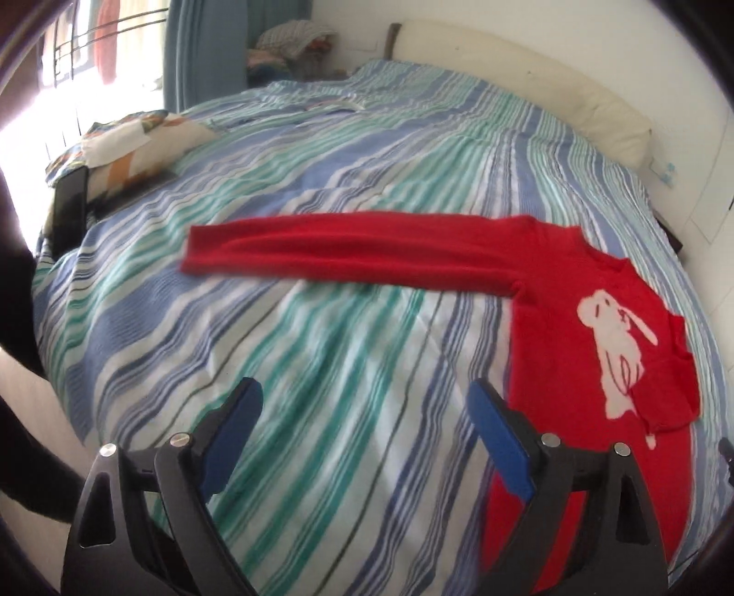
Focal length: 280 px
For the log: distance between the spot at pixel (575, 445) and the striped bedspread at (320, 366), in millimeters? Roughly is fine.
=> 206mm.
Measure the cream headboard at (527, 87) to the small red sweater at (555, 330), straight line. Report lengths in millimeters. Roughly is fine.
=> 1547mm.
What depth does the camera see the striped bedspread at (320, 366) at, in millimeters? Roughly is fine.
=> 179mm.
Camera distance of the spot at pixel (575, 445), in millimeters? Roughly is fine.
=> 154mm.
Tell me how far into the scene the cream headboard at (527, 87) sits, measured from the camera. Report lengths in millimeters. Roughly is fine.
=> 978mm.
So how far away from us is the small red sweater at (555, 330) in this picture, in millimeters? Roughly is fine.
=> 225mm.
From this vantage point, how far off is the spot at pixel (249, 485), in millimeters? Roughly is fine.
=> 115mm.
